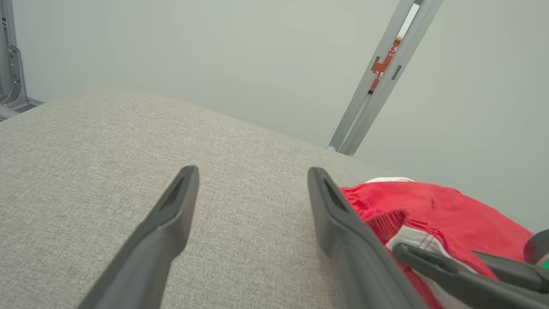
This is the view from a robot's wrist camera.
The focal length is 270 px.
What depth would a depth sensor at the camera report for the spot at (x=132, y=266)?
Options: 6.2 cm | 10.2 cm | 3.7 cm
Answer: 6.2 cm
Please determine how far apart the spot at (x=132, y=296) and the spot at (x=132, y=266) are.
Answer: 0.7 cm
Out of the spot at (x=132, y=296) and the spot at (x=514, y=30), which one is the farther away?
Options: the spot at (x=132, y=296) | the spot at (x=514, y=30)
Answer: the spot at (x=514, y=30)
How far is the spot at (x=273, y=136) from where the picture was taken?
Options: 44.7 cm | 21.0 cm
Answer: 44.7 cm
